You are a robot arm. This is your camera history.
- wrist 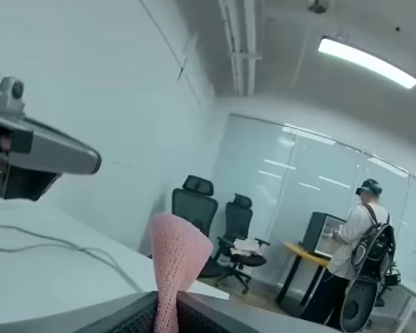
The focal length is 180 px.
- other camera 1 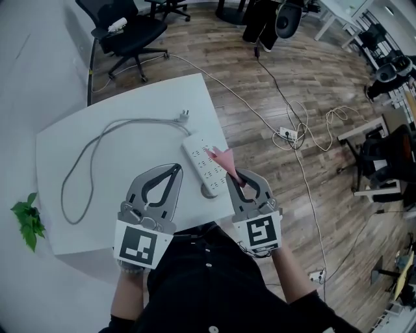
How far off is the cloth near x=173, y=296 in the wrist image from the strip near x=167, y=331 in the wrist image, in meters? 0.02 meters
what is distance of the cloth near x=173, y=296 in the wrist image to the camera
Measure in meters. 0.08 meters
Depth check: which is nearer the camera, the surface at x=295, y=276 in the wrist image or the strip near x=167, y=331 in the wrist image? the strip near x=167, y=331 in the wrist image
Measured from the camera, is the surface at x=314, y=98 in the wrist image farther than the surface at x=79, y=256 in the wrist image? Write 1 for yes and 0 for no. 1
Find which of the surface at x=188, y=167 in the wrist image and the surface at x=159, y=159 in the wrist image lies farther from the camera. the surface at x=188, y=167 in the wrist image
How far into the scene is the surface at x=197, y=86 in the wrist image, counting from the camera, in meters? 2.21 meters
